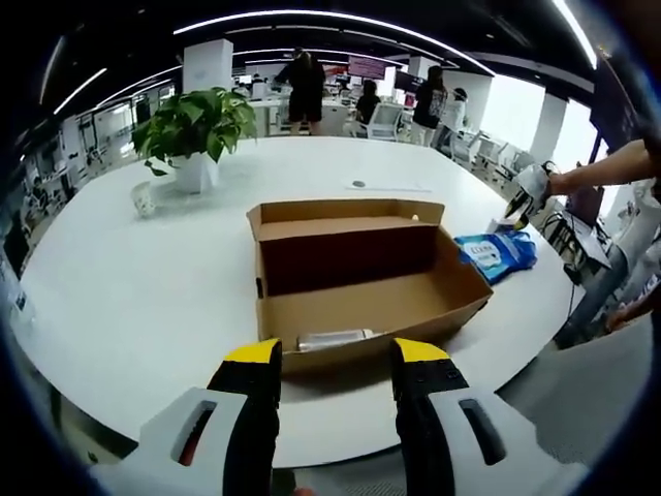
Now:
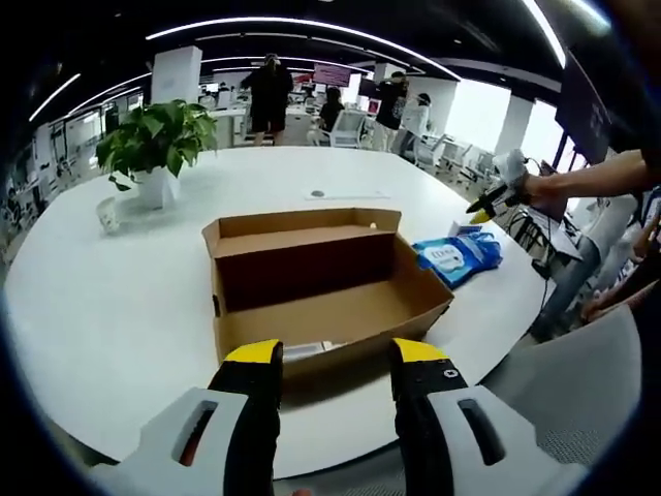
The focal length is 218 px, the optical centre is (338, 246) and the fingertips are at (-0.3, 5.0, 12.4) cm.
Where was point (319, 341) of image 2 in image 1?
[360, 328]
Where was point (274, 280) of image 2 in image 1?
[318, 266]
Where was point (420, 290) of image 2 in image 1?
[460, 284]
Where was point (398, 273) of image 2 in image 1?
[438, 266]
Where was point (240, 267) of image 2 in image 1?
[283, 251]
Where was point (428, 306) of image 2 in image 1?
[466, 300]
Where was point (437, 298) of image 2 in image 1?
[476, 292]
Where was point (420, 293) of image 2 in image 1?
[460, 287]
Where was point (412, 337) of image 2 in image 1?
[440, 333]
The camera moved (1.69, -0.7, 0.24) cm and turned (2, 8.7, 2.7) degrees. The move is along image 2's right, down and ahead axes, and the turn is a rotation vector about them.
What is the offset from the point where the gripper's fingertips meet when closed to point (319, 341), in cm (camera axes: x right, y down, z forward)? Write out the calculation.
In image 1: (360, 328)
Lens distortion: too large to triangulate
Estimated depth ~ 28.0 cm
Right of the camera ~ -2.6 cm
Down from the camera ~ 13.0 cm
Offset = (right, down, depth) - fingertips = (-2.6, 13.0, 28.0) - (-0.3, 5.0, 12.4) = (-2.3, 8.0, 15.6) cm
Between the fingers? no
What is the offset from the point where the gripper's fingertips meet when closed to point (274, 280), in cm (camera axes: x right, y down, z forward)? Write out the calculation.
In image 1: (318, 266)
Lens distortion: too large to triangulate
Estimated depth ~ 31.0 cm
Right of the camera ~ -9.4 cm
Down from the camera ~ 5.0 cm
Offset = (right, down, depth) - fingertips = (-9.4, 5.0, 31.0) - (-0.3, 5.0, 12.4) = (-9.1, 0.0, 18.6) cm
Between the fingers? no
